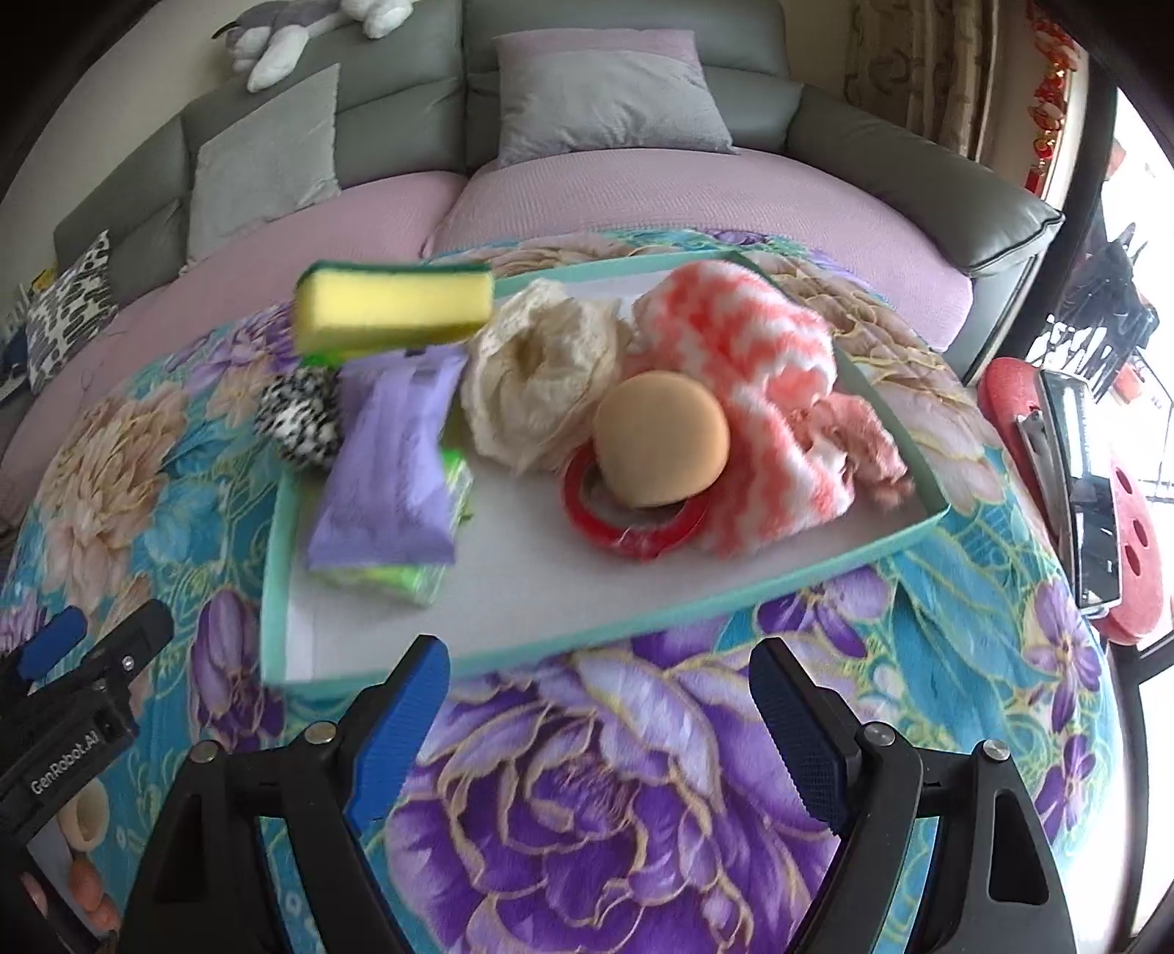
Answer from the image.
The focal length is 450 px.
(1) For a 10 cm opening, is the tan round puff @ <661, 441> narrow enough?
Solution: yes
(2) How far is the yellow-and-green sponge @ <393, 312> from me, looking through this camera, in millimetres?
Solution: It's about 168 mm away.
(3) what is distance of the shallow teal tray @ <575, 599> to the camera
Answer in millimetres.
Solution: 175 mm.
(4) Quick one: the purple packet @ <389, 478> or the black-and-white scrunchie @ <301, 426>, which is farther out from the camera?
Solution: The black-and-white scrunchie sits farther back.
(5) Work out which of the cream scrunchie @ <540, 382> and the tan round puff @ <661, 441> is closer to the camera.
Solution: I'd say the tan round puff.
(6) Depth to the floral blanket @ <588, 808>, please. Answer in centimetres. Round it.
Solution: Close to 13 cm.
